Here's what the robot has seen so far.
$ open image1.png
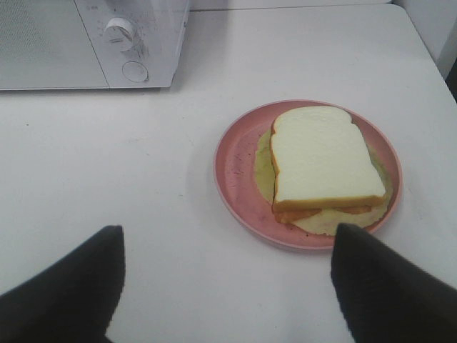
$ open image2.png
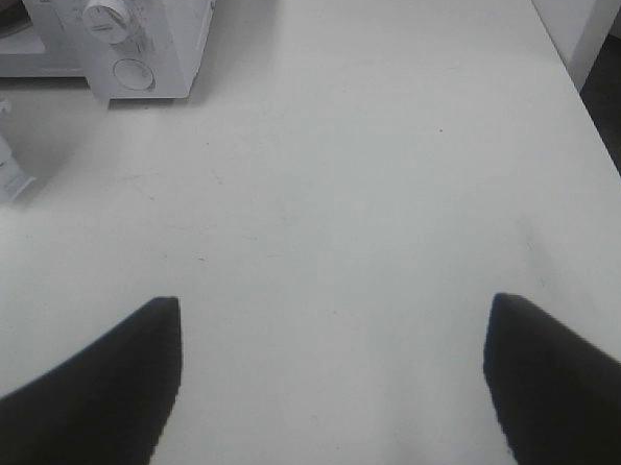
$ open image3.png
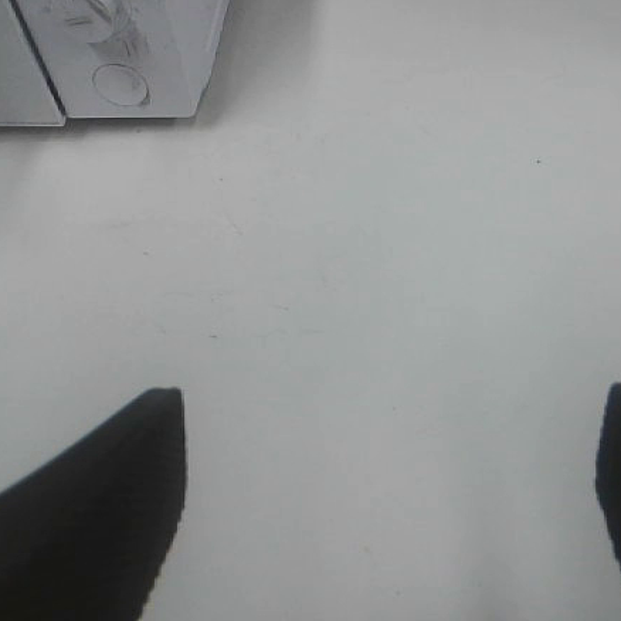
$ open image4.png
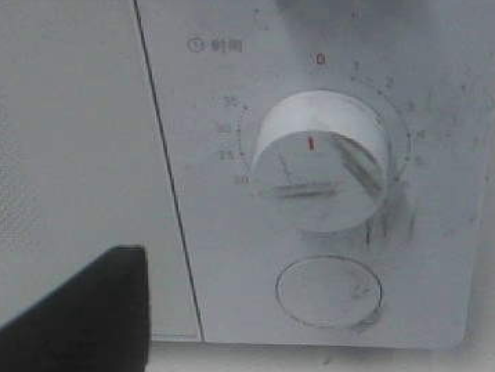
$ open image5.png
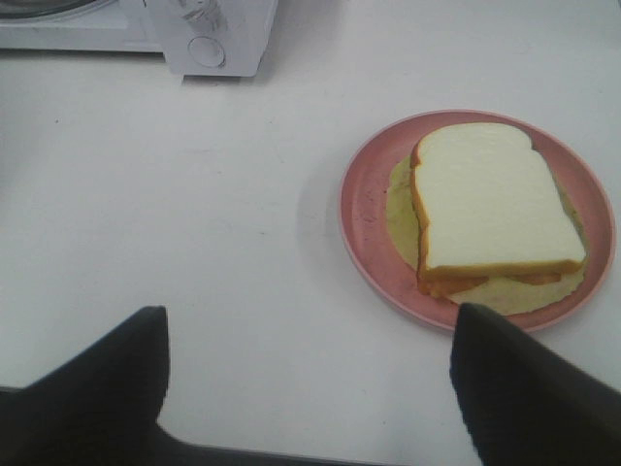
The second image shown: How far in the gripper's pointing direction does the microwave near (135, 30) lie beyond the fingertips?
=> 379 millimeters.
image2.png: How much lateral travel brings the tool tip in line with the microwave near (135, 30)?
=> Left: 164 millimeters.
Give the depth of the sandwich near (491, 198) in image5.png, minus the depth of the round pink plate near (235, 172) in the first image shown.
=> -77 millimeters.
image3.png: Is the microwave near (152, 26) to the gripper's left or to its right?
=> Left.
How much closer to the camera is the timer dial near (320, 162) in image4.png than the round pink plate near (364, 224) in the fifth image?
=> 217 millimeters.
